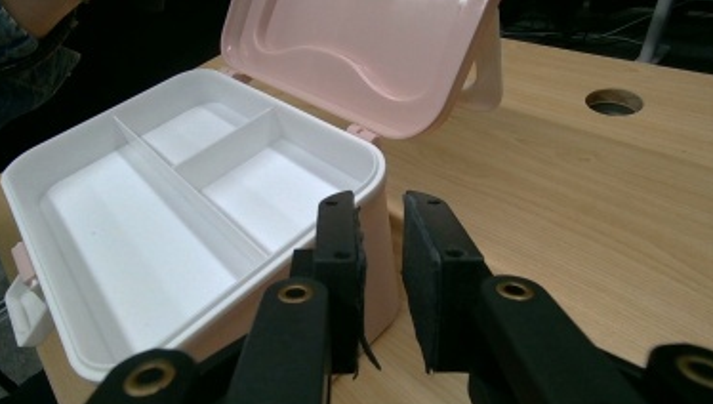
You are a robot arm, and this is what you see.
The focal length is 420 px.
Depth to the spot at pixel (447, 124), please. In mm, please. 436
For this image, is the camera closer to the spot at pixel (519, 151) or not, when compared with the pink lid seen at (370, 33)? no
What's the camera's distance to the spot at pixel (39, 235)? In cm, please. 21.6
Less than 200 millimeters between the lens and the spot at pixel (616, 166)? no
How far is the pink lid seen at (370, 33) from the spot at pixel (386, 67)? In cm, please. 3.1
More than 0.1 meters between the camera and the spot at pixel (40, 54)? yes
